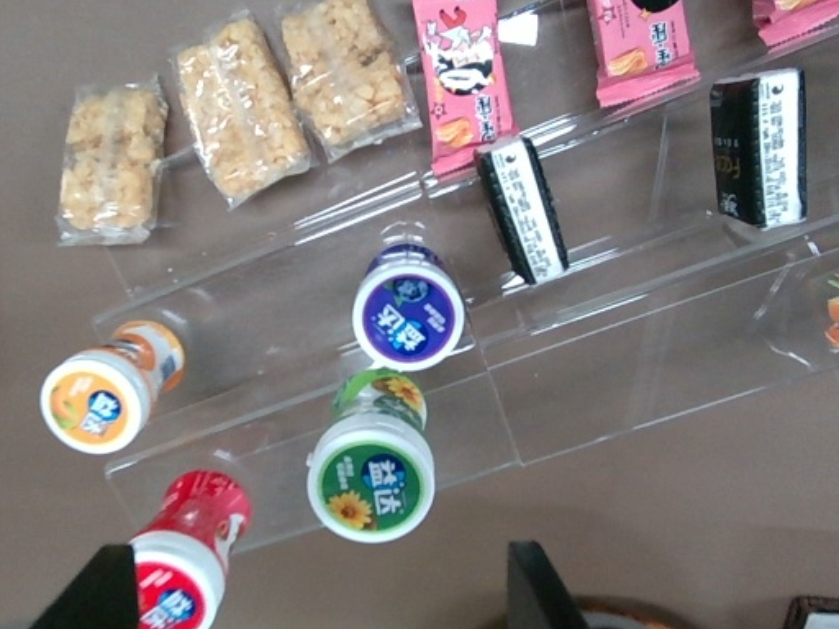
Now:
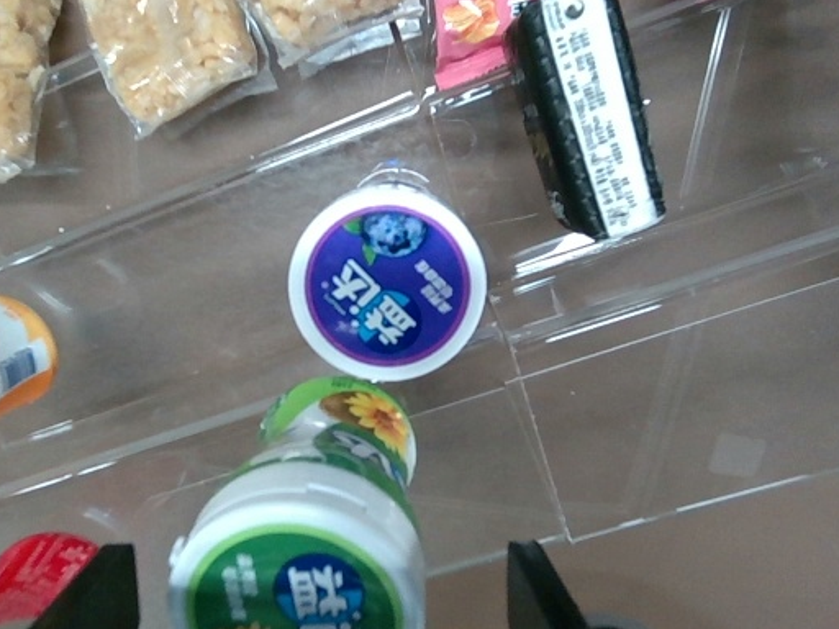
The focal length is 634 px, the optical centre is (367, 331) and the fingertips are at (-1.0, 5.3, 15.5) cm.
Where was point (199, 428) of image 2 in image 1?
[288, 404]
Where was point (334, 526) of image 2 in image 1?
[390, 440]
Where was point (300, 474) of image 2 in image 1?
[370, 418]
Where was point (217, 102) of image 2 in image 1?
[280, 179]
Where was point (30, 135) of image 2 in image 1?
[152, 207]
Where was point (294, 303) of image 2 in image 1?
[356, 329]
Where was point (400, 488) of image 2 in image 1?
[419, 428]
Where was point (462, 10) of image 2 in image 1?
[448, 128]
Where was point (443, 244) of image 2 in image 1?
[439, 294]
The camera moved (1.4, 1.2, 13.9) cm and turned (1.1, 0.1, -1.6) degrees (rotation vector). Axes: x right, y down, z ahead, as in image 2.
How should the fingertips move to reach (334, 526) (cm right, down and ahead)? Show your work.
In image 1: (390, 440)
Lens distortion: small
Corrected for the turn = (390, 440) rotated by (-1.1, -0.1, 1.6) degrees = (386, 453)
Disparity in y = 453 - 526 = -73 px
Pixels from centre = 453 - 331 = 122 px
Depth = (focal length * move down - pixels from centre * move ahead) / disparity = (634 * 1.2 - 122 * 13.9) / (-73) = (760.8 - 1695.8) / (-73) = -935 / (-73) = 12.8 cm
Right of the camera = (x - centre x) * depth / focal length = (334 - 367) * 12.8 / 634 = -0.7 cm
Down from the camera = (y - centre y) * depth / focal length = (526 - 331) * 12.8 / 634 = 3.9 cm
From the fingertips = (right, down, depth) - fingertips = (-0.7, 3.9, 12.8) - (-1.0, 5.3, 15.5) = (0.3, -1.4, -2.7) cm
Between the fingers? maybe
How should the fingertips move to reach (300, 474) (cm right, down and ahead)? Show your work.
In image 1: (370, 418)
Lens distortion: small
Corrected for the turn = (370, 418) rotated by (-1.1, -0.1, 1.6) degrees = (366, 430)
Disparity in x = 366 - 300 = 66 px
Pixels from centre = 366 - 367 = -1 px
Depth = (focal length * move right - pixels from centre * move ahead) / disparity = (634 * 1.4 - (-1) * 13.9) / 66 = (887.6 - (-13.9)) / 66 = 901.5 / 66 = 13.7 cm
Right of the camera = (x - centre x) * depth / focal length = (300 - 367) * 13.7 / 634 = -1.4 cm
Down from the camera = (y - centre y) * depth / focal length = (474 - 331) * 13.7 / 634 = 3.1 cm
From the fingertips = (right, down, depth) - fingertips = (-1.4, 3.1, 13.7) - (-1.0, 5.3, 15.5) = (-0.4, -2.2, -1.8) cm
Between the fingers? no
